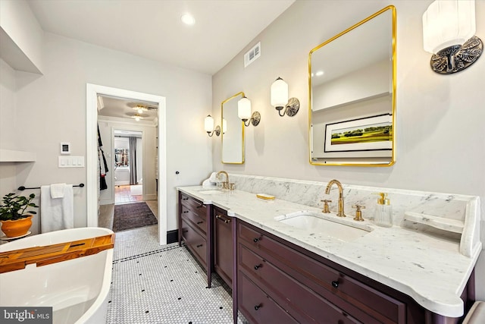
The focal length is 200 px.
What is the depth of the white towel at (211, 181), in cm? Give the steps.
Edge pixels: (202, 182), (217, 182)
True size: about 24.2 cm
Apparent size = 217 - 202 = 15 px
Distance = focal length * true size / apparent size = 200 * 24.2 / 15 = 322.7 cm
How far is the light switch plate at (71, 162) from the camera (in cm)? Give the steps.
Edge pixels: (58, 161), (84, 161)
True size: about 31.9 cm
Apparent size = 84 - 58 = 26 px
Distance = focal length * true size / apparent size = 200 * 31.9 / 26 = 245.4 cm
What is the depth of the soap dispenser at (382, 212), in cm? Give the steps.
Edge pixels: (383, 192), (383, 226)
True size: about 19.5 cm
Apparent size = 226 - 192 = 34 px
Distance = focal length * true size / apparent size = 200 * 19.5 / 34 = 114.7 cm
